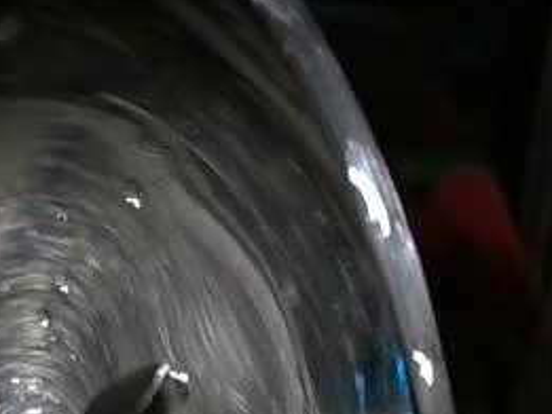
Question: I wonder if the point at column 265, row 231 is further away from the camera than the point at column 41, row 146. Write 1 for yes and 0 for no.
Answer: 0

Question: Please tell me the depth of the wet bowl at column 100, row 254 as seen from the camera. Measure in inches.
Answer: 5.9 inches

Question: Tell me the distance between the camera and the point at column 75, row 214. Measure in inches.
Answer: 5.9 inches

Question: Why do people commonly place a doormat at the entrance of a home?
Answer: A doormat allows people to wipe dirt and moisture from their shoes before they enter.

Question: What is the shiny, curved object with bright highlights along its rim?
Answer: A bowl-like vessel, apparently metal or glass

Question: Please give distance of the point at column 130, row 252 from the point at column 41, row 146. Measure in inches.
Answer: 0.9 inches

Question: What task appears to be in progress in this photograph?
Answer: The task cannot be determined with certainty, although the camera is held close to a shiny, rounded vessel.

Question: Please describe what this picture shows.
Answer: The picture shows a close view of a shiny, rounded, grey surface with curved streaks and small bright spots, set against a dark background with a blurred red shape on the right.

